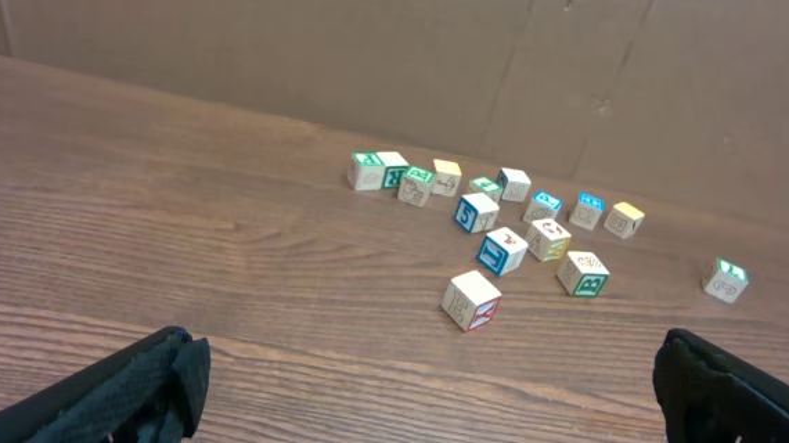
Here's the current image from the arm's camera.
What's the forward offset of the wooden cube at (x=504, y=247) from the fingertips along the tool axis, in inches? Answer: About 10.8 inches
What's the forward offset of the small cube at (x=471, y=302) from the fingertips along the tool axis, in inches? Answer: About 7.7 inches
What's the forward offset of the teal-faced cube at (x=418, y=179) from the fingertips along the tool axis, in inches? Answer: About 14.4 inches
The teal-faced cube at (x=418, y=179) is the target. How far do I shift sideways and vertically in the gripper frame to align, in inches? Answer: Right by 0.1 inches, down by 4.9 inches
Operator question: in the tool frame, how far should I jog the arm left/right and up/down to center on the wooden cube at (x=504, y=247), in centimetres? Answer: Right by 8.1 centimetres, down by 15.0 centimetres
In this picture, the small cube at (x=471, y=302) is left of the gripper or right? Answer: Right
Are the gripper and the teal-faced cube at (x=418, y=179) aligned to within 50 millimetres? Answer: No
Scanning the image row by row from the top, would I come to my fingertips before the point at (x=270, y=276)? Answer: No
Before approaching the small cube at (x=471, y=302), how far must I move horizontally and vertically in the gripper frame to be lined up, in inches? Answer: Right by 1.7 inches, down by 5.8 inches
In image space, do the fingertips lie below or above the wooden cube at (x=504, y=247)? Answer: Below
